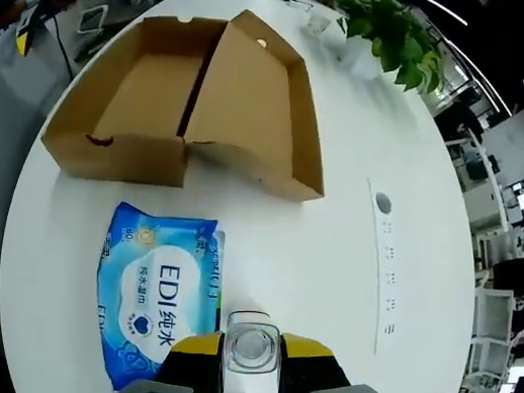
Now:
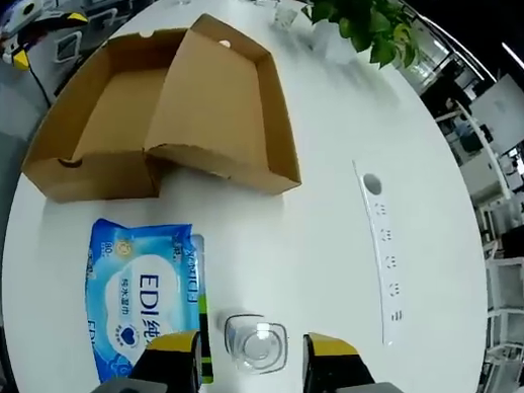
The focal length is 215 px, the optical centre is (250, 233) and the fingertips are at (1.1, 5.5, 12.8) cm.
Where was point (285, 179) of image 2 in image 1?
[310, 190]
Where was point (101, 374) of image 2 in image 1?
[108, 361]
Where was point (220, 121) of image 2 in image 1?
[254, 122]
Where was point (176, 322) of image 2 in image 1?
[194, 315]
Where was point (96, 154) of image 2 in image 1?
[130, 136]
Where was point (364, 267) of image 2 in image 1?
[367, 281]
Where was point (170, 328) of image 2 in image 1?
[187, 321]
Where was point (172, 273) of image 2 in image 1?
[194, 267]
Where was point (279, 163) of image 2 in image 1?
[305, 173]
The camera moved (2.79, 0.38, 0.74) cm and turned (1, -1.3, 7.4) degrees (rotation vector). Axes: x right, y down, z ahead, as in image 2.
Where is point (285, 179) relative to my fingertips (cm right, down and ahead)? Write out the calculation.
Same point in image 1: (310, 190)
Lens distortion: too large to triangulate
Depth by eye: about 20.6 cm
Right of the camera: about 3.4 cm
Down from the camera: about -5.4 cm
Offset = (right, down, depth) - fingertips = (3.4, -5.4, 20.6) - (1.1, 5.5, 12.8) = (2.3, -10.9, 7.8) cm
Would closing now pinch that exact spot? no
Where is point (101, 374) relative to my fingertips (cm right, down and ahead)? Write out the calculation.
Same point in image 1: (108, 361)
Lens distortion: too large to triangulate
Depth by eye: about 13.3 cm
Right of the camera: about -14.1 cm
Down from the camera: about 13.3 cm
Offset = (right, down, depth) - fingertips = (-14.1, 13.3, 13.3) - (1.1, 5.5, 12.8) = (-15.2, 7.8, 0.5) cm
Would closing now pinch that exact spot? no
